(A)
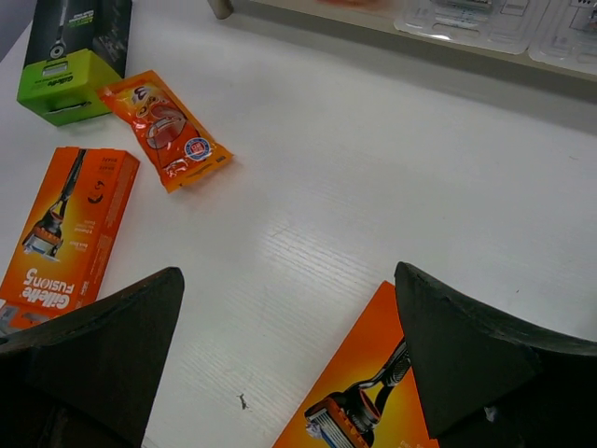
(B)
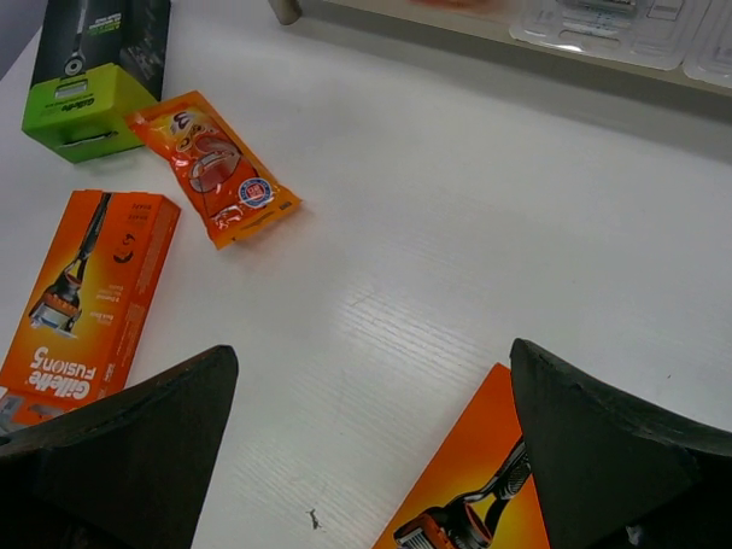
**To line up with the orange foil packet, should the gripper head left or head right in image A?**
Left.

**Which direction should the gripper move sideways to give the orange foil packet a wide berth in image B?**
Right.

